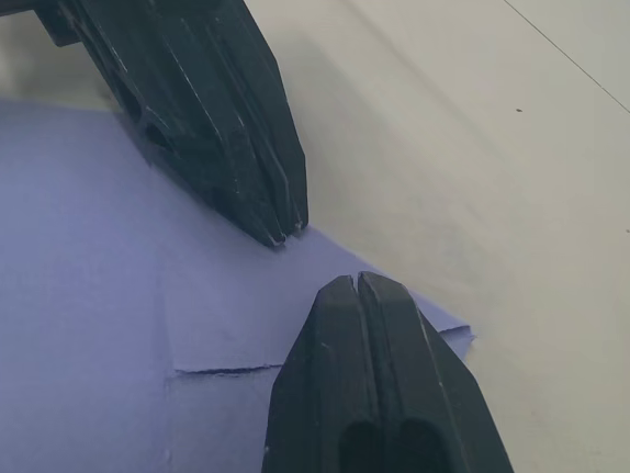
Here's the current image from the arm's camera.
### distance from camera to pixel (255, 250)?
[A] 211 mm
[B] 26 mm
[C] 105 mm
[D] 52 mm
C

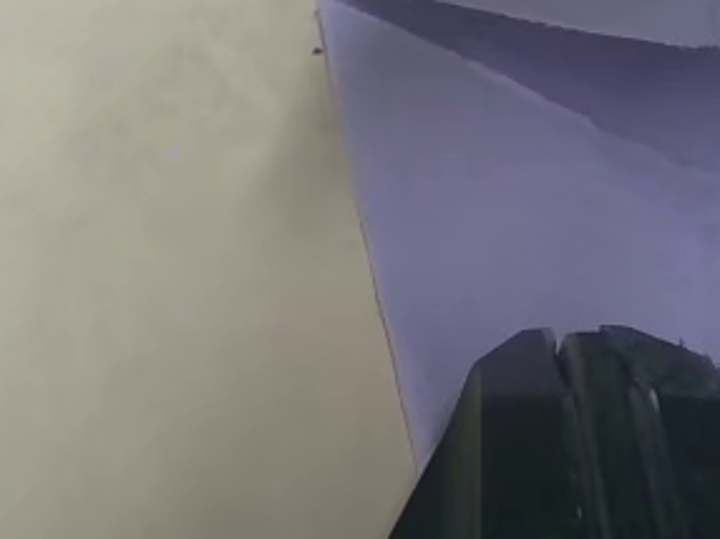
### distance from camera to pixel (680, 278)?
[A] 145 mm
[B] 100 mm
B

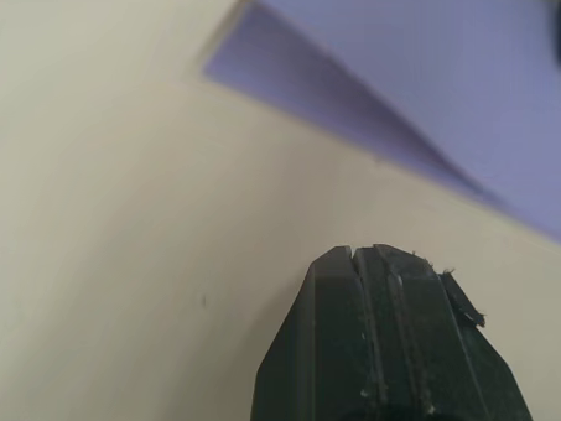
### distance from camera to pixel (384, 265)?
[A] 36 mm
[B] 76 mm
B

